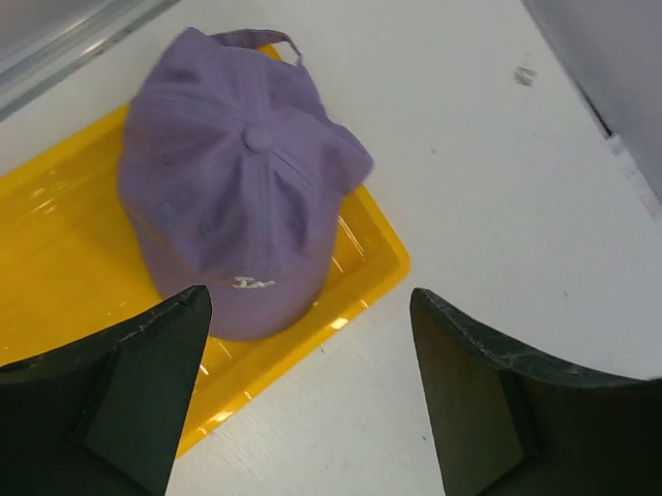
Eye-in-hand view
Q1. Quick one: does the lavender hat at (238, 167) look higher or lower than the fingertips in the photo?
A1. In the photo, the lavender hat at (238, 167) appears higher than the fingertips.

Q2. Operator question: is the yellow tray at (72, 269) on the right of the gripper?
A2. no

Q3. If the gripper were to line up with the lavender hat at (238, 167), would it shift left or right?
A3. Pretty sure it's left.

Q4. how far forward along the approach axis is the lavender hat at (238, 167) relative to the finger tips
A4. 4.0 in ahead.

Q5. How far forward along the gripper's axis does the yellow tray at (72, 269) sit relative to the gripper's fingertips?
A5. Approximately 5.0 in.

